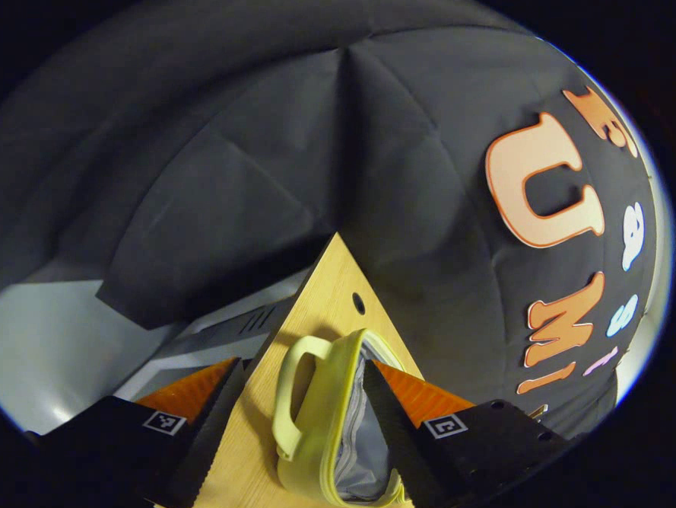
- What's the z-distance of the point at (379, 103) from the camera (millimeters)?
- Around 434 mm.
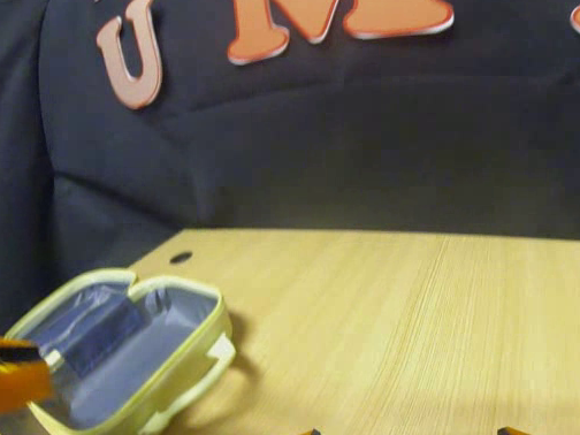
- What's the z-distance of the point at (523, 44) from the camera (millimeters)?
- Around 378 mm.
